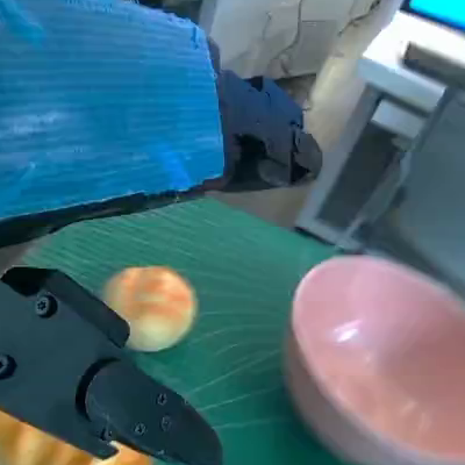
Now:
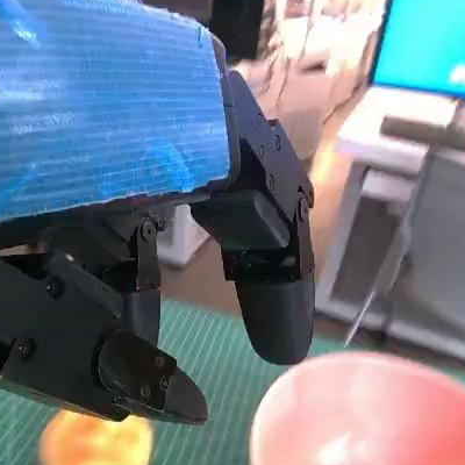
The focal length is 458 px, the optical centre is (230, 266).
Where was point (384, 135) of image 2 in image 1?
[405, 66]
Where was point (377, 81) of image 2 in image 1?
[410, 8]
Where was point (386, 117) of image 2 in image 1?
[411, 46]
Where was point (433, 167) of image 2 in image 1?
[444, 111]
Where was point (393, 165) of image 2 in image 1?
[408, 98]
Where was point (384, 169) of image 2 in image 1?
[398, 100]
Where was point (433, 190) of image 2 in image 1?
[440, 130]
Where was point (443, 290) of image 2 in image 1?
[426, 225]
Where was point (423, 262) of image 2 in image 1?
[415, 197]
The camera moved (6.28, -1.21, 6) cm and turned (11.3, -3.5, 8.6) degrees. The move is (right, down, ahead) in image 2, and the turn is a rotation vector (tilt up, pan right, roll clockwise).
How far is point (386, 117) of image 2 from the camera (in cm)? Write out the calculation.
In image 1: (411, 46)
Lens distortion: small
Corrected for the turn = (411, 46) rotated by (-11.3, 3.5, -8.6) degrees = (402, 120)
Disparity in x = 402 − 386 = 16 px
Pixels from centre = 402 − 230 = 172 px
Depth = (focal length × move right − pixels from centre × move ahead) / disparity = (458 × 6.28 − 172 × 6) / 16 = (2876.24 − 1032) / 16 = 1844.24 / 16 = 115.3 cm
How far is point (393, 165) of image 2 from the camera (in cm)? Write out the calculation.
In image 1: (408, 98)
Lens distortion: small
Corrected for the turn = (408, 98) rotated by (-11.3, 3.5, -8.6) degrees = (410, 166)
Disparity in x = 410 − 393 = 17 px
Pixels from centre = 410 − 230 = 180 px
Depth = (focal length × move right − pixels from centre × move ahead) / disparity = (458 × 6.28 − 180 × 6) / 17 = (2876.24 − 1080) / 17 = 1796.24 / 17 = 105.7 cm
